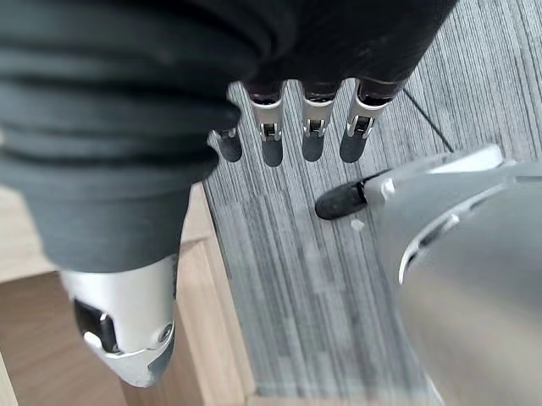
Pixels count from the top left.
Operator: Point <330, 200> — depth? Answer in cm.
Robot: Looks like 58.0 centimeters.
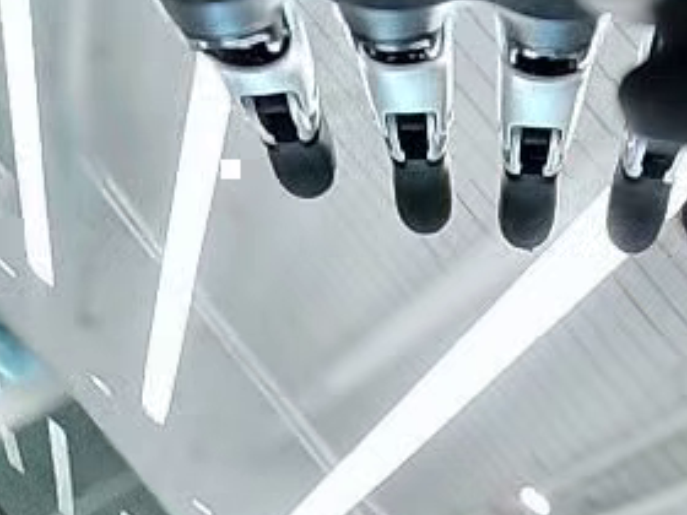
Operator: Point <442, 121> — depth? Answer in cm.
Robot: Looks like 17.6 centimeters.
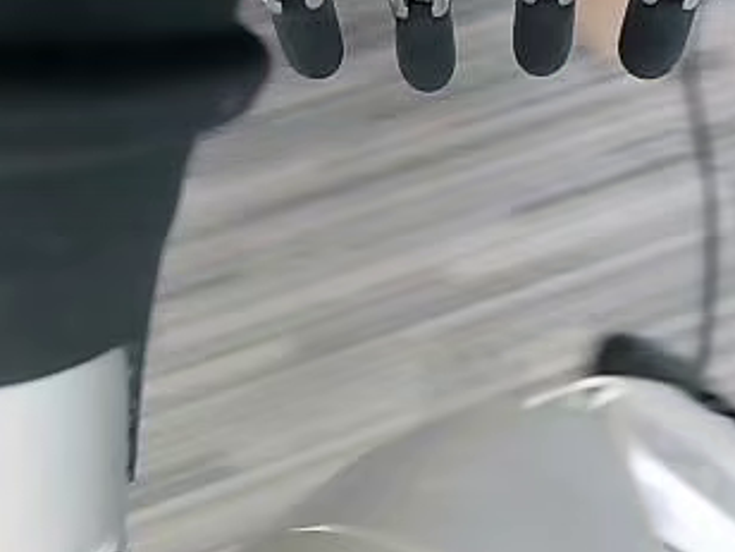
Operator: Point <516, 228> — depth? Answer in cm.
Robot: Looks like 64.3 centimeters.
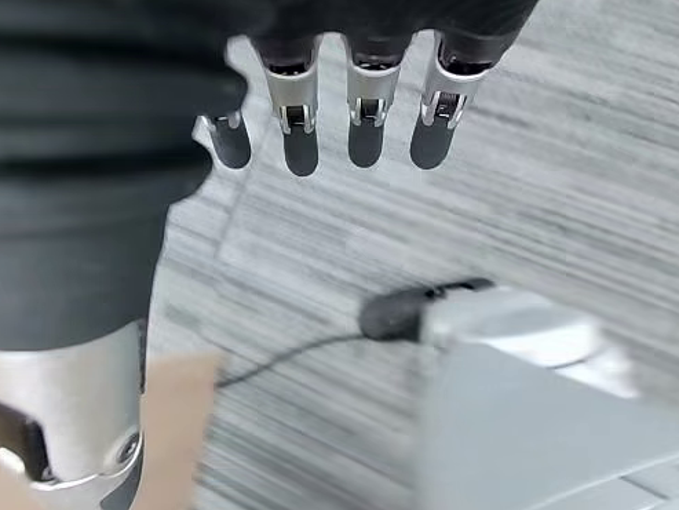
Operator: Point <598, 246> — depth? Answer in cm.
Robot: Looks like 60.7 centimeters.
